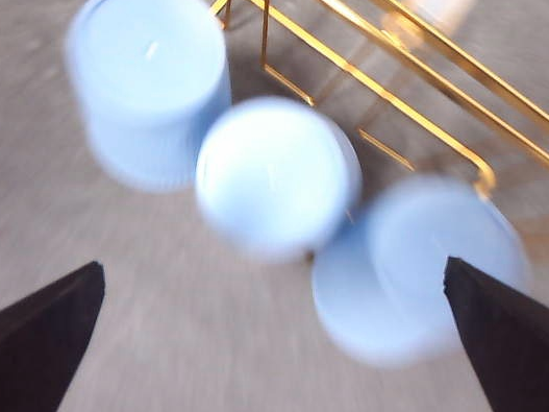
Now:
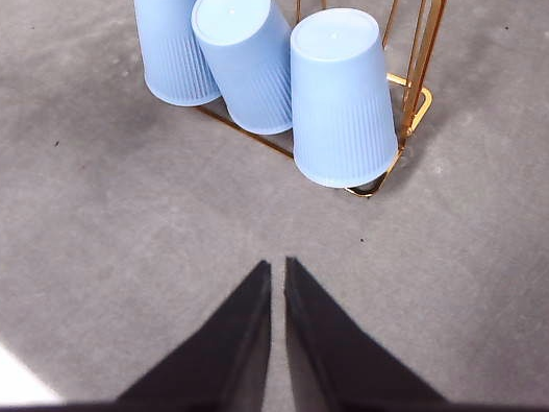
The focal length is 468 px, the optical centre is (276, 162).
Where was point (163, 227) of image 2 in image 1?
[122, 348]
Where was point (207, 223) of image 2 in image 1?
[184, 345]
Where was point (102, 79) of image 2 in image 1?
[14, 79]
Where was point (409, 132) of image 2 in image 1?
hidden
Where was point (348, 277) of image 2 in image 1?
out of view
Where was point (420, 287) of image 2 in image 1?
out of view
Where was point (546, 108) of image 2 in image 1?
out of view
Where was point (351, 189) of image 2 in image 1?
hidden
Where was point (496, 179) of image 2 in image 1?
hidden
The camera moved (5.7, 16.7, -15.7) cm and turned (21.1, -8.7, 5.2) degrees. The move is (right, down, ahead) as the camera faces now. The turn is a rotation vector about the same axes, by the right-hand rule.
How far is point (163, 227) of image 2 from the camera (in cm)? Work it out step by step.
Match in image 1: (122, 348)
Lens distortion: small
Without the rotation = (122, 348) rotated by (-21.1, 8.7, -5.2) degrees = (199, 595)
Parallax in y = 595 − 227 = 368 px
Pixels from centre = 595 − 162 = 433 px
Depth = (focal length × move down − pixels from centre × move ahead) ÷ parallax = (468 × 16.7 − 433 × (-15.7)) ÷ 368 = (7815.6 − (-6798.1)) ÷ 368 = 14613.7 ÷ 368 = 39.7 cm
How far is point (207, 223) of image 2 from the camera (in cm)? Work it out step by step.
Match in image 1: (184, 345)
Lens distortion: small
Without the rotation = (184, 345) rotated by (-21.1, 8.7, -5.2) degrees = (273, 591)
Parallax in y = 591 − 223 = 368 px
Pixels from centre = 591 − 162 = 429 px
Depth = (focal length × move down − pixels from centre × move ahead) ÷ parallax = (468 × 16.7 − 429 × (-15.7)) ÷ 368 = (7815.6 − (-6735.3)) ÷ 368 = 14550.9 ÷ 368 = 39.5 cm
